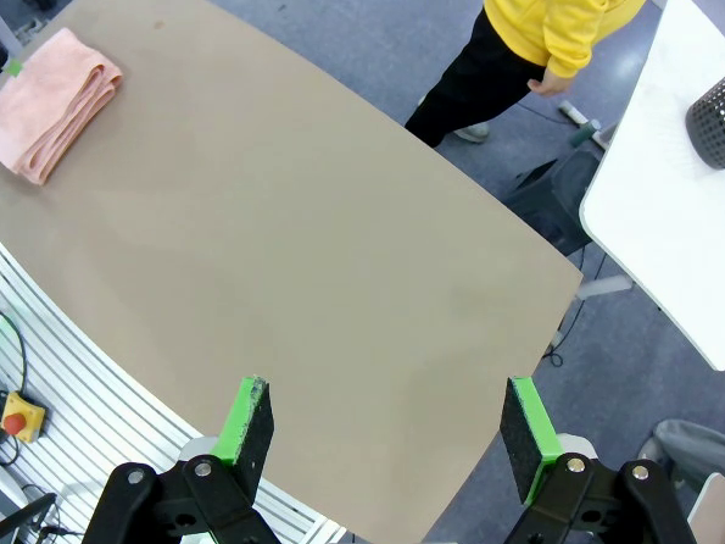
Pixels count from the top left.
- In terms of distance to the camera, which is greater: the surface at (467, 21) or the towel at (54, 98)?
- The surface at (467, 21) is the more distant one.
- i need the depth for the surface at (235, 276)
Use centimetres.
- That's 65.6 cm.
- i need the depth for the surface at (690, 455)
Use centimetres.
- It's about 136.9 cm away.
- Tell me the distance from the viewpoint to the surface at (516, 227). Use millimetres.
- It's 743 mm away.
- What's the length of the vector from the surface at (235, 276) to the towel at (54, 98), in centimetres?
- The distance is about 46.1 cm.
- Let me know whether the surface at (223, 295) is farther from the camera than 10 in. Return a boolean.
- true
